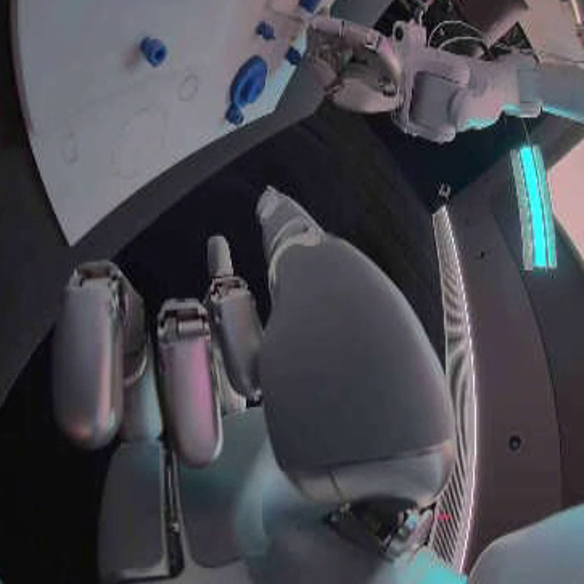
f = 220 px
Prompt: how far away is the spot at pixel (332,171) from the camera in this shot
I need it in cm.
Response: Somewhere near 138.2 centimeters.

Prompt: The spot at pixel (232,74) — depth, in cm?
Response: The camera is 19.3 centimeters from the spot at pixel (232,74).

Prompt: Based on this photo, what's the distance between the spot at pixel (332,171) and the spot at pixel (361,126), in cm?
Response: Just about 102.1 centimeters.

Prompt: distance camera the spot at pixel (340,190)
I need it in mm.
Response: Maybe 1368 millimeters.

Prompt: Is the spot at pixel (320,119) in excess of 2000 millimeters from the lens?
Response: no

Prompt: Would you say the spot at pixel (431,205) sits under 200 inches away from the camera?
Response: yes

